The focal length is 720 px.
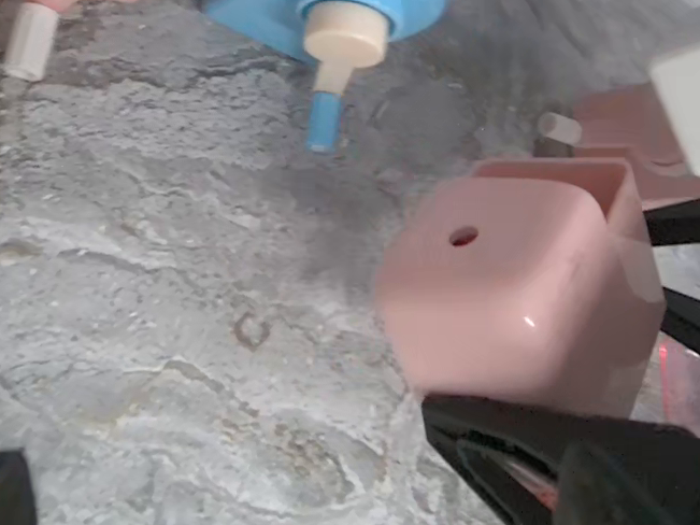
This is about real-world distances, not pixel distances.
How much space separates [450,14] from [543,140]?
75 millimetres

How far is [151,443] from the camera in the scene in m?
0.243

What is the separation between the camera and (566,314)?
20.4 cm

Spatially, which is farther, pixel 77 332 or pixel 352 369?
pixel 352 369

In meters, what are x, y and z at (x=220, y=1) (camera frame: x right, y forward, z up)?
(-0.045, 0.233, 0.084)

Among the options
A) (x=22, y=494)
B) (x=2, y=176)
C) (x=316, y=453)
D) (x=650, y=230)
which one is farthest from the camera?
(x=316, y=453)

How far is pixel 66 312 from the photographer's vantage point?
0.224 m

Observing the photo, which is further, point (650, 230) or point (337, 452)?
point (337, 452)

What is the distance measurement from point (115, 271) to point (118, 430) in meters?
0.045

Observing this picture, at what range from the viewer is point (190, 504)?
0.252 m

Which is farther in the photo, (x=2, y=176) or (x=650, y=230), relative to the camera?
(x=650, y=230)

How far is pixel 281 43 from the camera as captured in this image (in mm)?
255

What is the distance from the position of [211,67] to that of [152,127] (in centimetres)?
3.2

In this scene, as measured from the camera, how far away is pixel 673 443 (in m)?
0.196

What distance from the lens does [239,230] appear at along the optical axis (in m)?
0.261

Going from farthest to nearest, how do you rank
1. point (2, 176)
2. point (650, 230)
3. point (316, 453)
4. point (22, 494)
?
point (316, 453)
point (650, 230)
point (2, 176)
point (22, 494)

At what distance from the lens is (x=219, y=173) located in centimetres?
25.5

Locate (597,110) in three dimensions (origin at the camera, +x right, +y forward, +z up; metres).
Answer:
(0.121, 0.359, 0.072)

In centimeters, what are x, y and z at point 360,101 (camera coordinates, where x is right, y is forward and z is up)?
(0.4, 29.5, 6.4)

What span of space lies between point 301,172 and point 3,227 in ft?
0.358

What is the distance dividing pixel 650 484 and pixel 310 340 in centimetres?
12.6

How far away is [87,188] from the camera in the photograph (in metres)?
0.226

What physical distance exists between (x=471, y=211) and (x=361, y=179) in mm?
78
